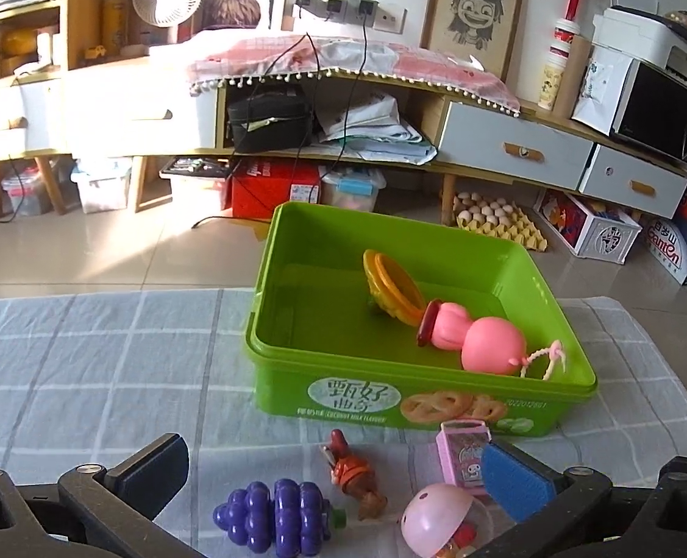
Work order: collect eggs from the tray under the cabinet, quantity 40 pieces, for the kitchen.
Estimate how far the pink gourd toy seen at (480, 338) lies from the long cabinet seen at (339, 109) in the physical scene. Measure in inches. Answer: 37.6 in.
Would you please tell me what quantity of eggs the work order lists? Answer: 40 pieces
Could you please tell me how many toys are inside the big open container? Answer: Two toys
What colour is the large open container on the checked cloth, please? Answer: The large open container is green.
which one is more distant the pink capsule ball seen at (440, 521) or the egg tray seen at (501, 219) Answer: The egg tray.
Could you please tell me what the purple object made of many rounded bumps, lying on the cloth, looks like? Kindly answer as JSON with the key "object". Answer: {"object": "toy bunch of grapes"}
